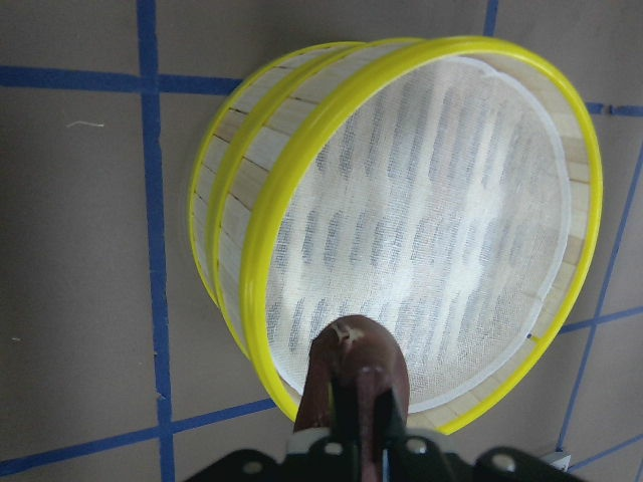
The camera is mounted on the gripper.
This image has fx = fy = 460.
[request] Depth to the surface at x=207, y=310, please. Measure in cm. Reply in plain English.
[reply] Relative to the camera, the surface at x=207, y=310 sits at a depth of 32.1 cm.
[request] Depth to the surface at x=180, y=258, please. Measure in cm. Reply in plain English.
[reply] Relative to the camera, the surface at x=180, y=258 sits at a depth of 30.1 cm.
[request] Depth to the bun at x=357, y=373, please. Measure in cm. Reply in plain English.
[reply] Relative to the camera, the bun at x=357, y=373 sits at a depth of 13.7 cm.
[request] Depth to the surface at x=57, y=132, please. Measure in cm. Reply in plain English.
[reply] Relative to the camera, the surface at x=57, y=132 sits at a depth of 24.9 cm.
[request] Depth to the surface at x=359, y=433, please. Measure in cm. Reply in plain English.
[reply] Relative to the camera, the surface at x=359, y=433 sits at a depth of 12.6 cm.
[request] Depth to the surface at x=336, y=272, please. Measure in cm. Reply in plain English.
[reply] Relative to the camera, the surface at x=336, y=272 sits at a depth of 25.2 cm.
